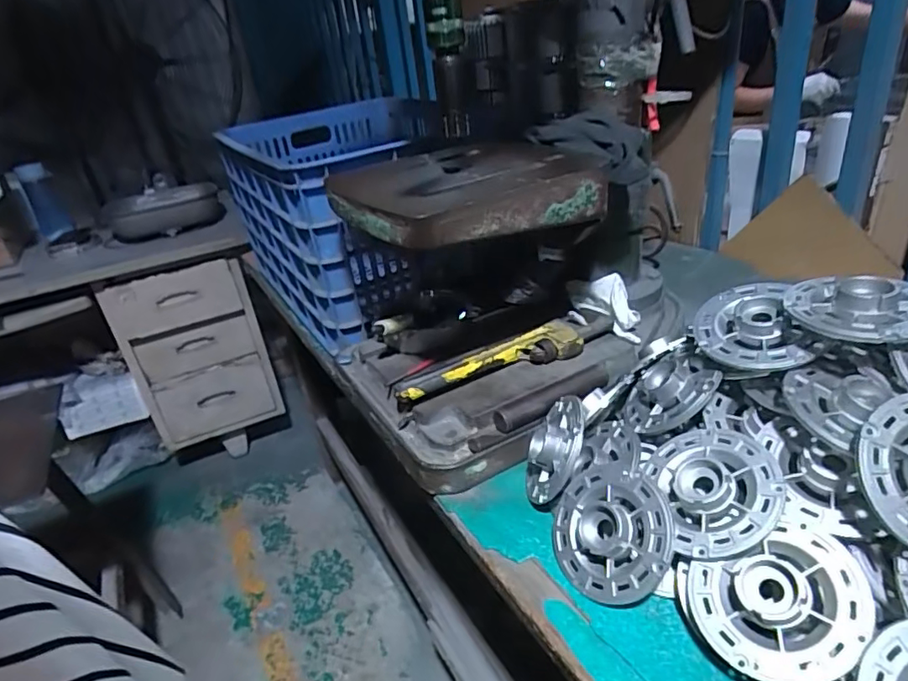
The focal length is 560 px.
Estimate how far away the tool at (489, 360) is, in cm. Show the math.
Opposite edges: (393, 395), (580, 334)
Real size parallel to the image plane: about 23.5 cm
Size in the image = sqrt((580 - 393)^2 + (395 - 334)^2) = 197 px
Distance = focal length * real size / size in the image = 560 * 23.5 / 197 = 66.8 cm
